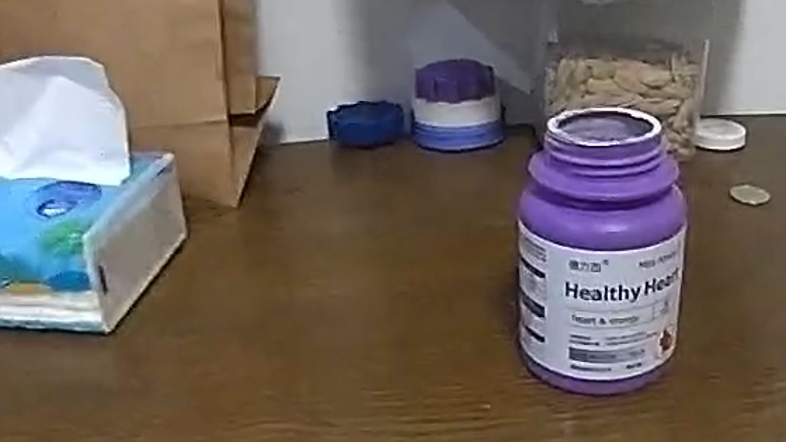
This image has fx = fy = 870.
object width the purple open bottle: 6.2 centimetres.
line length the purple open bottle located at (600, 272) to the tissue box located at (35, 251): 25.1 centimetres.
longest side of the purple open bottle: 11.0 centimetres.
the tissue box vs the purple open bottle nearer: The purple open bottle.
